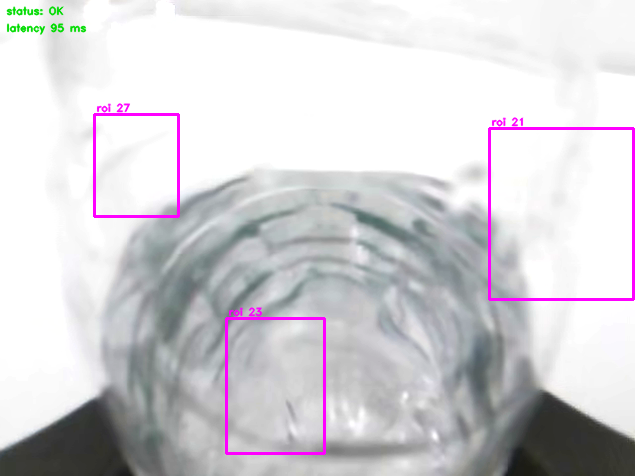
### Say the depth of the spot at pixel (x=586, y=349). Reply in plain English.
The depth is 17.7 centimeters.

